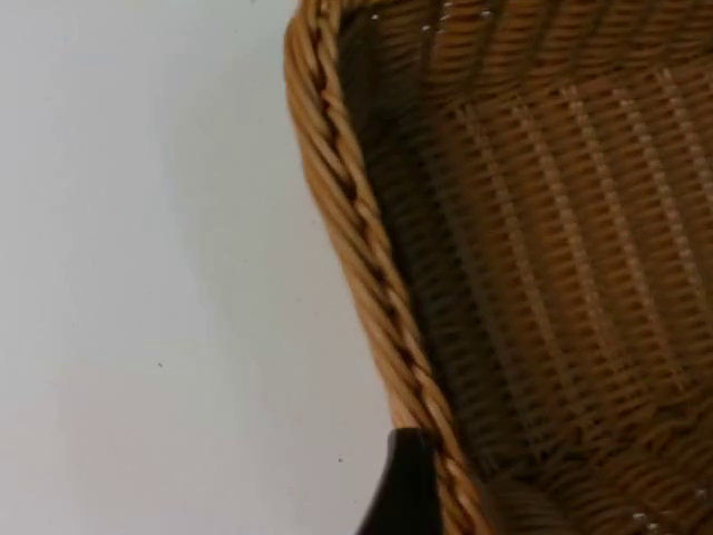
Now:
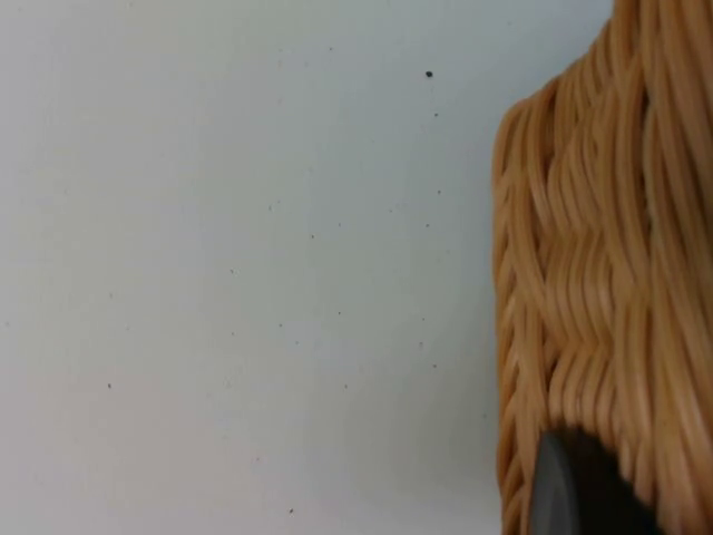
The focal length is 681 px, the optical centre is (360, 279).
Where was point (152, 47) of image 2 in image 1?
[154, 104]
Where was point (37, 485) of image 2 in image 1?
[113, 451]
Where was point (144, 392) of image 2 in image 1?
[188, 371]
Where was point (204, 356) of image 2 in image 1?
[233, 336]
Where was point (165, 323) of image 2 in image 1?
[196, 314]
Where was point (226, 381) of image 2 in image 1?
[255, 355]
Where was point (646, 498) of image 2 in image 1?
on the gripper
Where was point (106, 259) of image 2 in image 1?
[142, 269]
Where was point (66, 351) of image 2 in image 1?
[121, 344]
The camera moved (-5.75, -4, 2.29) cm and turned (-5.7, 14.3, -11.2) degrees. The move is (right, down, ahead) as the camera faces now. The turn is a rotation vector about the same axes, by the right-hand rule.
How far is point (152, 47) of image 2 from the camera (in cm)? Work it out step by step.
In image 1: (154, 104)
Lens distortion: small
With the camera's turn undone = (154, 104) rotated by (5.7, -14.3, 11.2) degrees = (-9, -56)
Disparity in x = -9 - 152 = -161 px
Pixels from centre = -9 - 360 = -369 px
Depth = (focal length * move right - pixels from centre * move ahead) / disparity = (681 * (-5.75) - (-369) * 2.29) / (-161) = (-3915.75 - (-845.01)) / (-161) = -3070.74 / (-161) = 19.1 cm
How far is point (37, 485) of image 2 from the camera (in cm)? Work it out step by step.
In image 1: (113, 451)
Lens distortion: small
With the camera's turn undone = (113, 451) rotated by (5.7, -14.3, 11.2) degrees = (-123, 325)
Disparity in x = -123 - 37 = -160 px
Pixels from centre = -123 - 360 = -483 px
Depth = (focal length * move right - pixels from centre * move ahead) / disparity = (681 * (-5.75) - (-483) * 2.29) / (-160) = (-3915.75 - (-1106.07)) / (-160) = -2809.68 / (-160) = 17.6 cm
